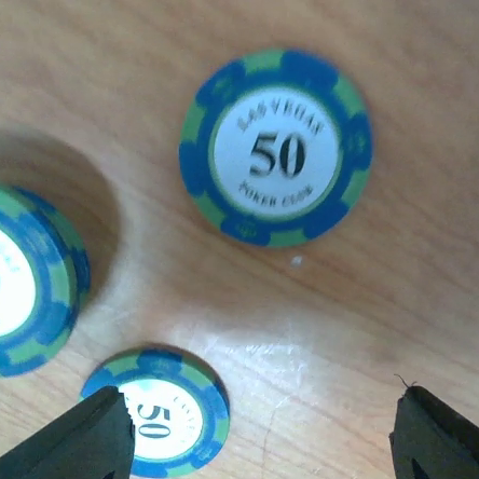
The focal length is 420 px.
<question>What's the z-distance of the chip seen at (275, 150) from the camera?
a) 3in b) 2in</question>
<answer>a</answer>
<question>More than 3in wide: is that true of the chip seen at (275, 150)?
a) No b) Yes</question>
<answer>a</answer>
